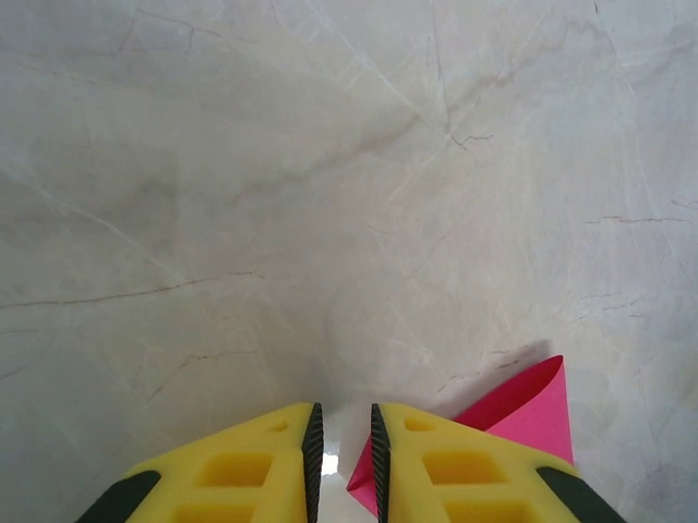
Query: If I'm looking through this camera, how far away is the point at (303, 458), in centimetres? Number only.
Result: 7
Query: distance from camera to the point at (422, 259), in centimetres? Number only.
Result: 11
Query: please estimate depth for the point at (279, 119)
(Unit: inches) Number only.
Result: 3
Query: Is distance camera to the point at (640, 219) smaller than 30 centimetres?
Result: yes
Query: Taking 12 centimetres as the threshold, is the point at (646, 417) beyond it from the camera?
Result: yes
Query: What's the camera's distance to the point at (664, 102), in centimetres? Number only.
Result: 15
